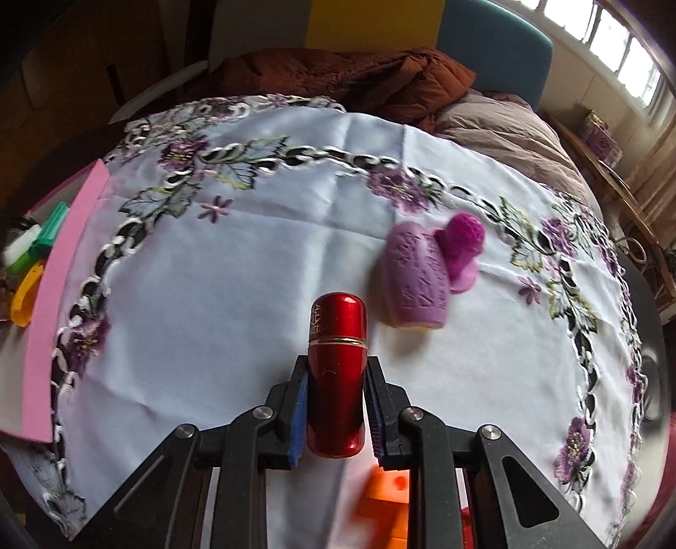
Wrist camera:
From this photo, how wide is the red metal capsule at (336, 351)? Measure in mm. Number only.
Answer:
22
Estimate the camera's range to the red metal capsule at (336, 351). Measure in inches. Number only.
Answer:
4.1
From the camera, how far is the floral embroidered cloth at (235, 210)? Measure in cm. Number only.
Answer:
17.9
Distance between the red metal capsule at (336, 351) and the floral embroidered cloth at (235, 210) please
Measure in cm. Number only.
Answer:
13.8
